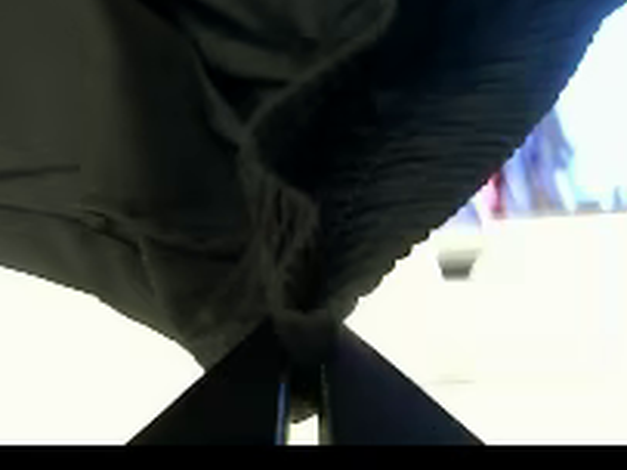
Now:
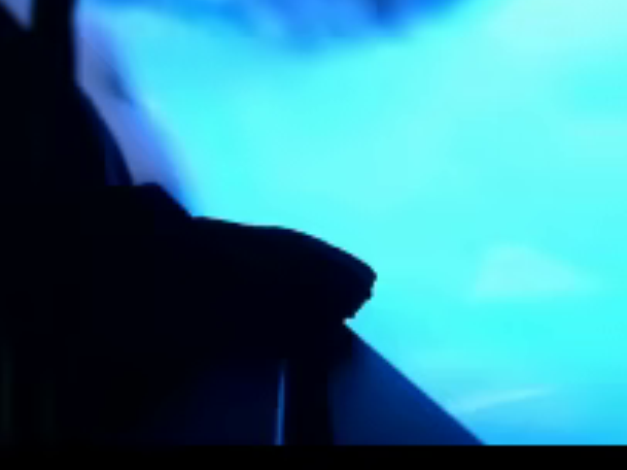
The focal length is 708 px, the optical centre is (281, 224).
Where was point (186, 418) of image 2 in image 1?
on the gripper
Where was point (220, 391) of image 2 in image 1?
on the gripper
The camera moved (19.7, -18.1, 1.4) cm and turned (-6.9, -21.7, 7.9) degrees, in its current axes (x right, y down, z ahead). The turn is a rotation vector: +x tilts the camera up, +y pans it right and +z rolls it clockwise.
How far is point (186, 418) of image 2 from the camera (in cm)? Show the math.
Match in image 1: it moves with the camera, so can't triangulate
Depth ≈ 10.9 cm
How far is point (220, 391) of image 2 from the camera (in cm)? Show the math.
Match in image 1: it moves with the camera, so can't triangulate
Depth ≈ 11.8 cm
